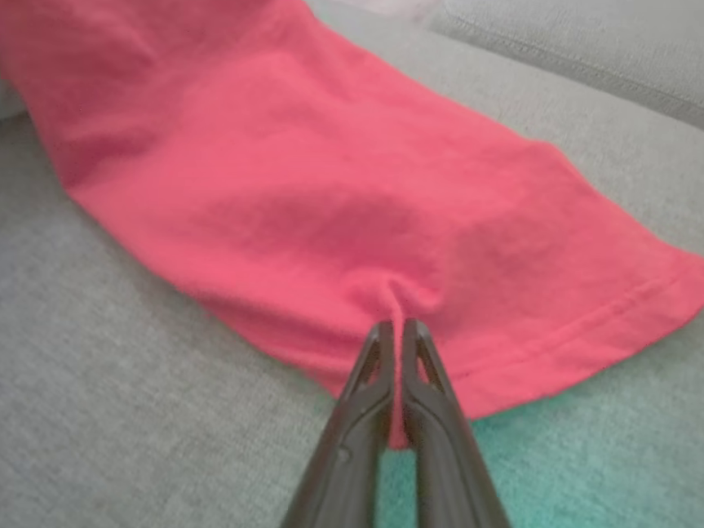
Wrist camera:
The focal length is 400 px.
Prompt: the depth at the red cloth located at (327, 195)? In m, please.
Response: about 0.124 m

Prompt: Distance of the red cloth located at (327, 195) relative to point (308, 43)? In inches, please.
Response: about 3.1 in

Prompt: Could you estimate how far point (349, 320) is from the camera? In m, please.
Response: about 0.109 m

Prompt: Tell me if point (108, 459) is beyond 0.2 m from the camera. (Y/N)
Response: N

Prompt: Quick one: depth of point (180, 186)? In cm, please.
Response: about 13.9 cm

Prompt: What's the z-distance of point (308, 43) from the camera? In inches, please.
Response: about 6.6 in

